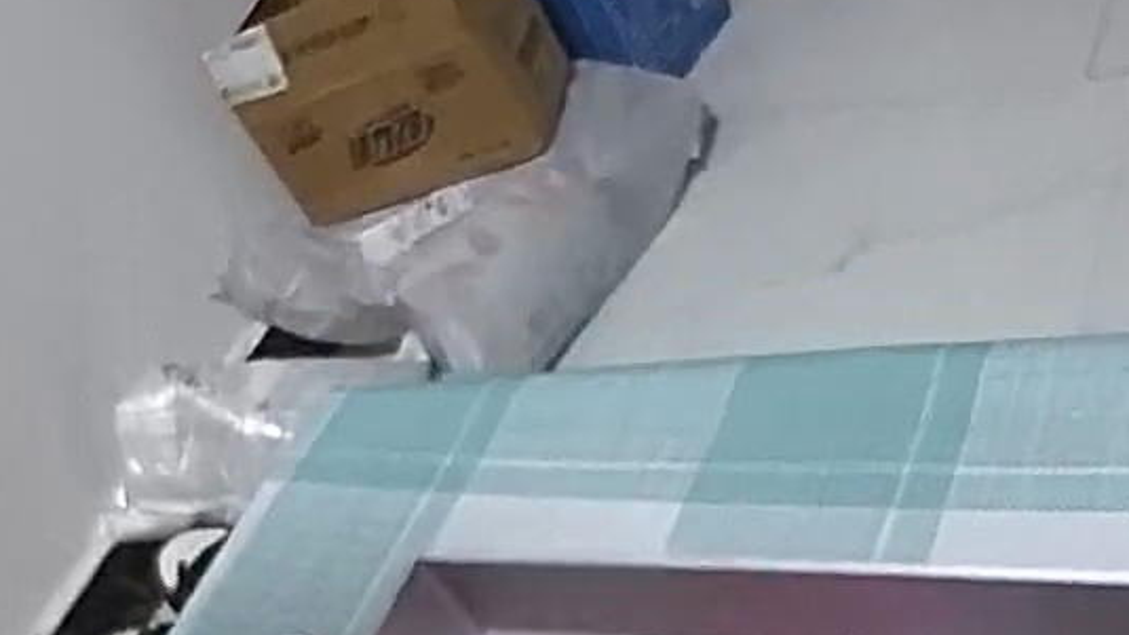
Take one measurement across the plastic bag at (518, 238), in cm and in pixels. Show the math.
Real span: about 41.4 cm
Opposite edges: (316, 338), (704, 147)
Apparent span = sqrt((704 - 316)^2 + (338 - 147)^2) = 432 px
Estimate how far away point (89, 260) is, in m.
1.12
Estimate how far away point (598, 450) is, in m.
0.36
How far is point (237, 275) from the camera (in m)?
1.24
